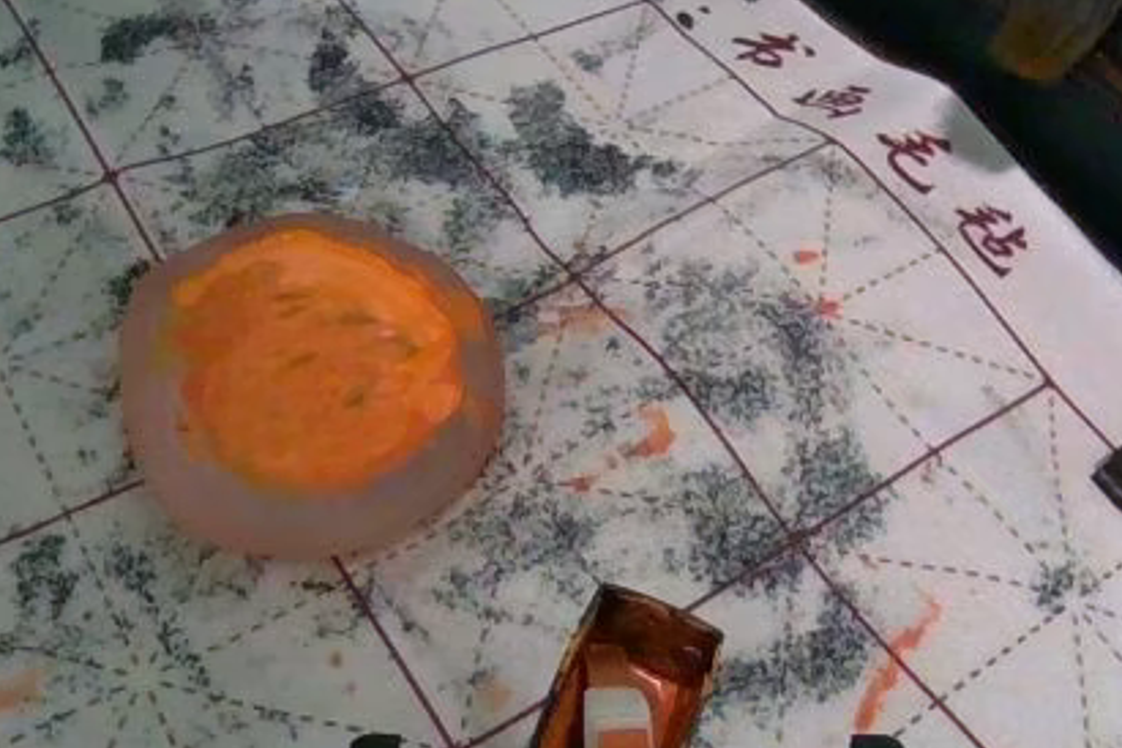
Estimate the orange ink near (318, 348)'s real width, not how big it looks in the image.
(A) 7mm
(B) 68mm
(C) 16mm
(D) 33mm
-> B
From this vantage point, how far off is the orange ink near (318, 348)?
(A) 114mm
(B) 271mm
(C) 176mm
-> B
